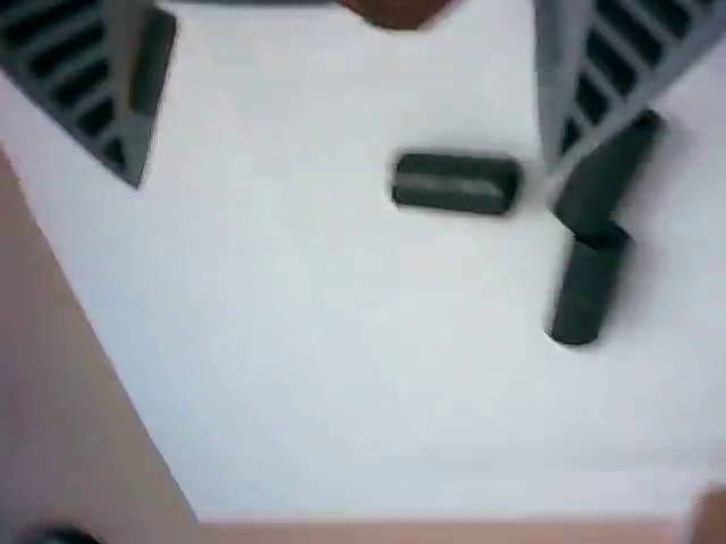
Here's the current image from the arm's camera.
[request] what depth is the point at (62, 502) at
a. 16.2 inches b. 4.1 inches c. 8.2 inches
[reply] c.
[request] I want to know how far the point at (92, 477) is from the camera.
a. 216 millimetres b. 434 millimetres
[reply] a.
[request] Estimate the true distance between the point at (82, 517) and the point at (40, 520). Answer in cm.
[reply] 1.5 centimetres
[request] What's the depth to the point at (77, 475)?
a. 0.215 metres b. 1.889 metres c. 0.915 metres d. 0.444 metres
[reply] a.
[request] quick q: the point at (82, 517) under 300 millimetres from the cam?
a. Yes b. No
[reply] a.
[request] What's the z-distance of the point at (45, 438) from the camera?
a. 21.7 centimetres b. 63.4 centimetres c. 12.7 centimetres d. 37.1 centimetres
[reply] a.
